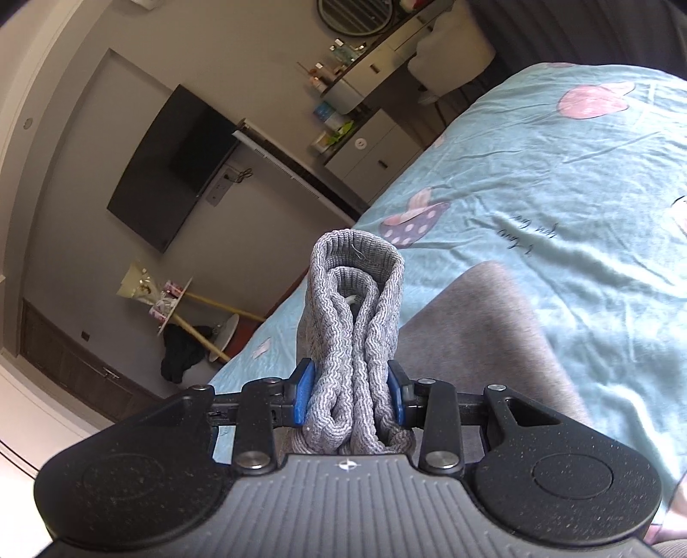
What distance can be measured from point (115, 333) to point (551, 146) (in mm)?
2859

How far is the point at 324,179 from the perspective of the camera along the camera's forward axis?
5.349 feet

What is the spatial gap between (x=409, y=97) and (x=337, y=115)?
404 mm

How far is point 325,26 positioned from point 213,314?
6.563ft

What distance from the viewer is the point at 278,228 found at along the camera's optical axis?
1949 mm

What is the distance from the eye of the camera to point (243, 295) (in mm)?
2134

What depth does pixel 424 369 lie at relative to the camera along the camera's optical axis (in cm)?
28.4

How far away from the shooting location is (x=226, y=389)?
0.75 m

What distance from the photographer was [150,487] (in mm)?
42

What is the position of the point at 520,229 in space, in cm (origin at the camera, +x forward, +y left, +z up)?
(32.2, -19.5, 6.9)

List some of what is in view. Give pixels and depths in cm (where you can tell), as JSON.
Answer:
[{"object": "bunched ribbed waistband", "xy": [354, 326]}, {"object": "grey pants", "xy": [481, 335], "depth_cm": 24.5}, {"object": "bed", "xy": [558, 172], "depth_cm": 30.6}, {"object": "wall TV", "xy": [172, 168], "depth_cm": 160.7}, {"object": "white dresser", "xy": [374, 150], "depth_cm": 139.0}]

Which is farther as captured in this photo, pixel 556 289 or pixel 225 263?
pixel 225 263

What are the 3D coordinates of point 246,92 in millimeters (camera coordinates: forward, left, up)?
(1476, 561, 1098)

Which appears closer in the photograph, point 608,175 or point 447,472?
point 447,472

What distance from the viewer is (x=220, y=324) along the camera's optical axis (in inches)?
85.81

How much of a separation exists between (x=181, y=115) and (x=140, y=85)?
415 mm

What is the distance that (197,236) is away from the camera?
1909 millimetres

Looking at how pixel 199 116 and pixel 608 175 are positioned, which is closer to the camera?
pixel 608 175
